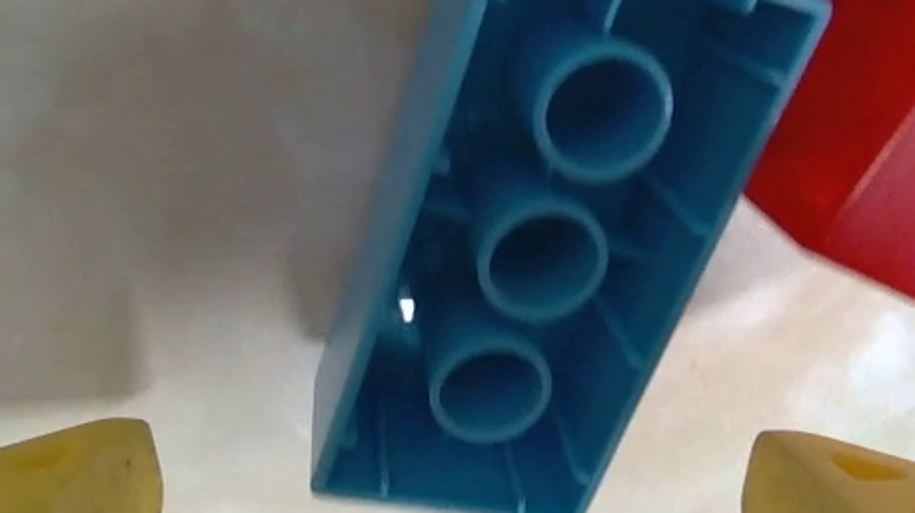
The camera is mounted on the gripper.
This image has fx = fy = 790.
Input: how far left right up down to get on the blue brick at 606,72
Answer in cm. Digits only. Count right and up as positive.
Output: 1.5, 4.7
